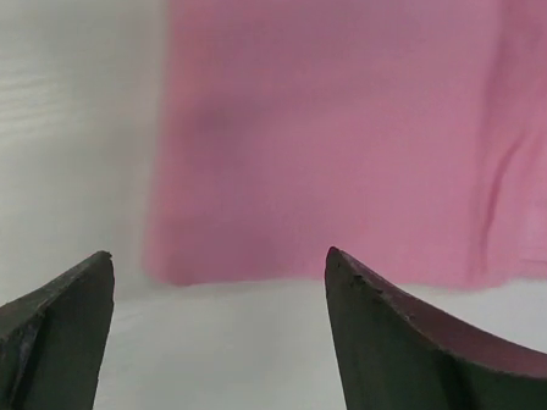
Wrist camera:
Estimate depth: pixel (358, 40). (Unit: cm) It's about 23.3 centimetres away.
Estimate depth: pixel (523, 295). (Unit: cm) It's about 30.1 centimetres away.
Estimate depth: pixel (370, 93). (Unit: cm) It's about 23.9 centimetres away.
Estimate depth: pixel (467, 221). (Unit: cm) It's about 27.5 centimetres away.
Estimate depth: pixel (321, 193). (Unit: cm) It's about 23.2 centimetres away.
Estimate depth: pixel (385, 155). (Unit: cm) It's about 24.6 centimetres away.
